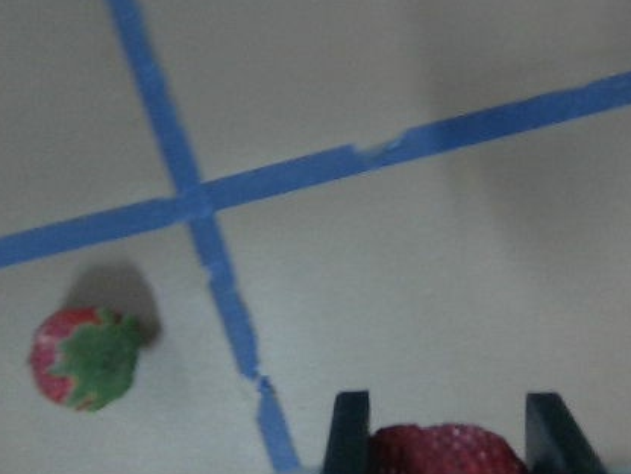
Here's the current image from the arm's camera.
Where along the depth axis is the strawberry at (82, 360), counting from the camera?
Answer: 20.6cm.
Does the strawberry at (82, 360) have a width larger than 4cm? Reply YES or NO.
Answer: NO.
